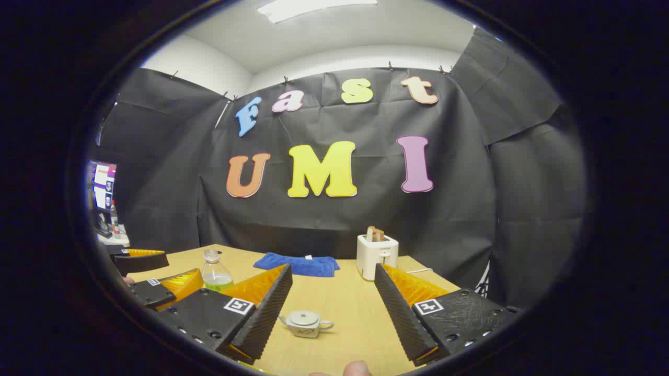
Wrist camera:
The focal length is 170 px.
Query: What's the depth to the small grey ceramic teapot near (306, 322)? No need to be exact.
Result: 0.24 metres
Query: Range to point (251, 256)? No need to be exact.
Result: 0.79 metres
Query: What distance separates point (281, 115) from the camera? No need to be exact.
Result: 0.98 metres
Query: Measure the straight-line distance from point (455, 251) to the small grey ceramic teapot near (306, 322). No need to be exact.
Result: 0.79 metres
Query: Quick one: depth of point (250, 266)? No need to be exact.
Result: 0.65 metres
